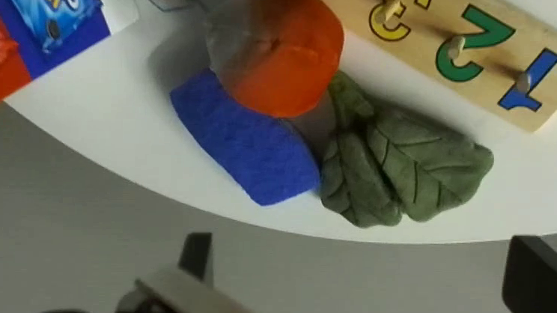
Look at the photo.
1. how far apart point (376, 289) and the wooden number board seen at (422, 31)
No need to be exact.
about 23 inches
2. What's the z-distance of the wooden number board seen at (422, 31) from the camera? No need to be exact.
about 12 inches
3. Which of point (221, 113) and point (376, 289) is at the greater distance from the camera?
point (376, 289)
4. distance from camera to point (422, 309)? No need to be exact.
about 32 inches
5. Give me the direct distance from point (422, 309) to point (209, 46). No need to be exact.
about 24 inches
